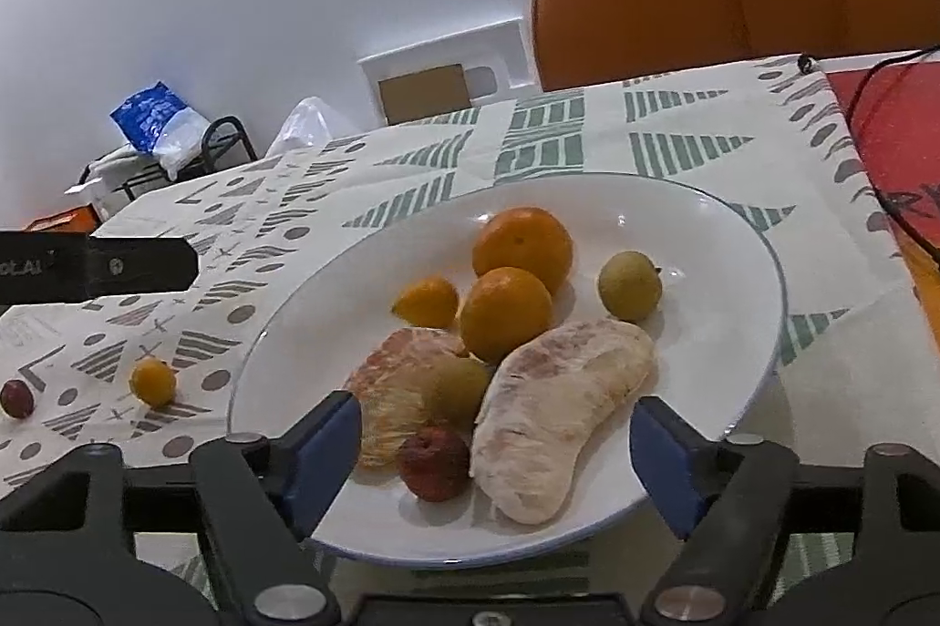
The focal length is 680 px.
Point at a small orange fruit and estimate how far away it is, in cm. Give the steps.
Pixel: (510, 305)
Edges: (461, 335), (543, 284)
Size in the image = sqrt((543 - 461)**2 + (335 - 284)**2) = 97 px
True size ~ 3.6 cm
Depth = focal length * true size / size in the image = 680 * 3.6 / 97 = 25.2 cm
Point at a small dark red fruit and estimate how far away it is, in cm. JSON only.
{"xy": [434, 458], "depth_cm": 21.0}
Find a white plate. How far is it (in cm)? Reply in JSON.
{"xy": [723, 310], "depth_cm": 22.6}
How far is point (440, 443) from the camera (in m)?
0.213
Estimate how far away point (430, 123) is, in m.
0.549
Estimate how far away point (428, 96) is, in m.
1.778
